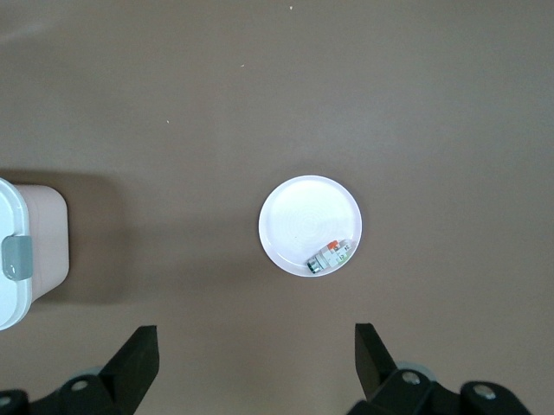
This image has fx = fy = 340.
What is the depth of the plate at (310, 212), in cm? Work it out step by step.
True span ≈ 18.4 cm
Edge pixels: (259, 226), (361, 226)
Apparent span = 361 - 259 = 102 px
Depth = focal length · true span / apparent span = 340 · 18.4 / 102 = 61.3 cm
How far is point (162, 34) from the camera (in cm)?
58.9
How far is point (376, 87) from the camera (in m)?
0.586
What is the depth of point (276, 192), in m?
0.603
